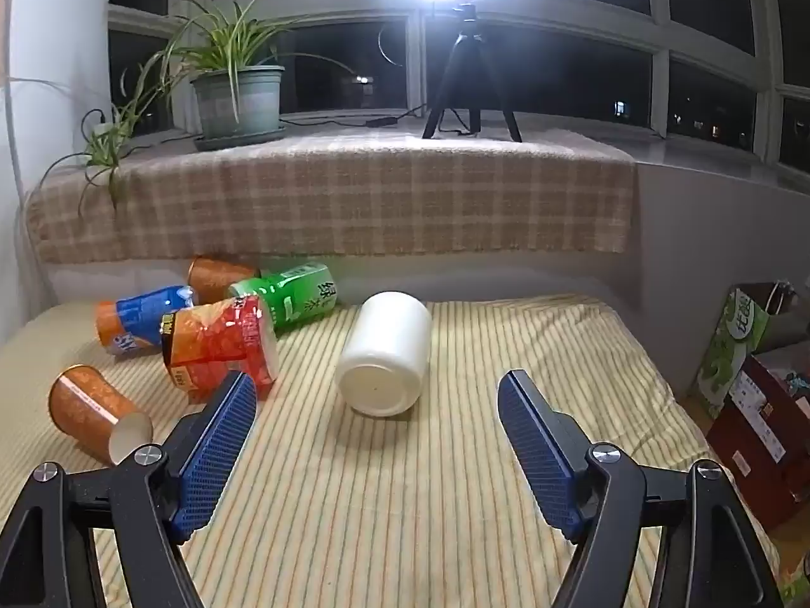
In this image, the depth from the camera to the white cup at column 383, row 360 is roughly 28.4 cm.
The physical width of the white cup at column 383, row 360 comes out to 6.6 cm.
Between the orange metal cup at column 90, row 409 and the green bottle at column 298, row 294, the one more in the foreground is the orange metal cup.
